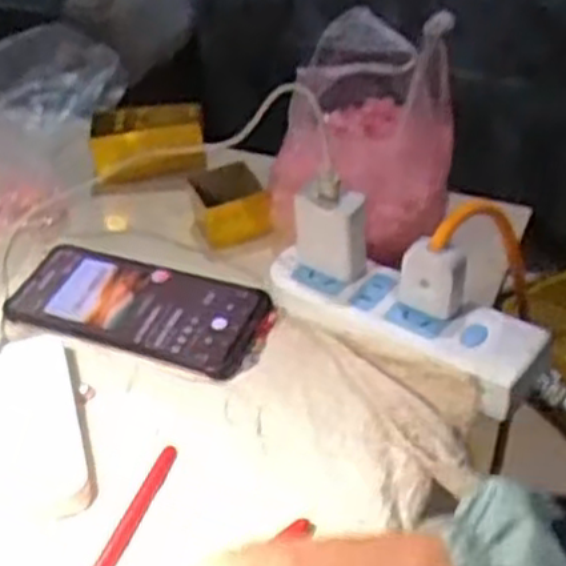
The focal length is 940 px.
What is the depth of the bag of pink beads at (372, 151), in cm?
58.7
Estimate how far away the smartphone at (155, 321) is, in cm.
60.4
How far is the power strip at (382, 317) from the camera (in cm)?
55.6
